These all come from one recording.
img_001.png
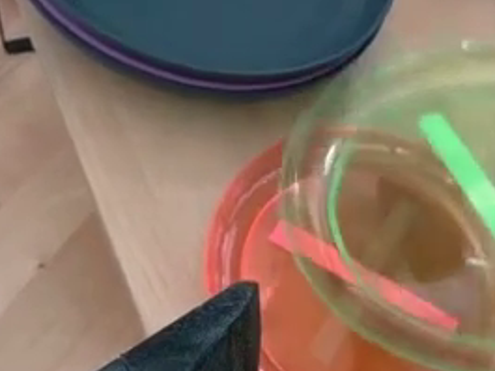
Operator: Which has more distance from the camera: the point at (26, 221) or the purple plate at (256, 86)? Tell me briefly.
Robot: That would be the point at (26, 221).
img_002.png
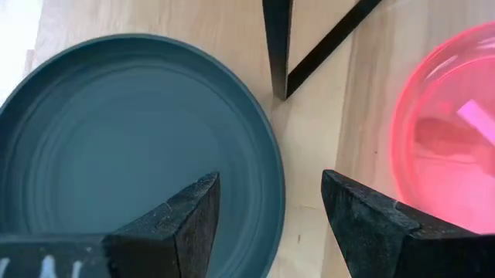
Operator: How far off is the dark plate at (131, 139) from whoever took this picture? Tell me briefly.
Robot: 6.9 inches from the camera.
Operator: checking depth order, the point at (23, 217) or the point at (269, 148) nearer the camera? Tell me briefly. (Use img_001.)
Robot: Looks like the point at (269, 148).
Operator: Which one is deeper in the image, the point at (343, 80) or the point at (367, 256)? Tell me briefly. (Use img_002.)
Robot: It's the point at (343, 80).
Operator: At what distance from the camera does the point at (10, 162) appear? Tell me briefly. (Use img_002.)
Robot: Estimated at 6.7 inches.
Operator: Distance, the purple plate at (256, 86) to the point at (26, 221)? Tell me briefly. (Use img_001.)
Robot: Just about 8.4 inches.
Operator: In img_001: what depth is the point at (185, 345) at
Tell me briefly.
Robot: It's about 3.1 inches away.
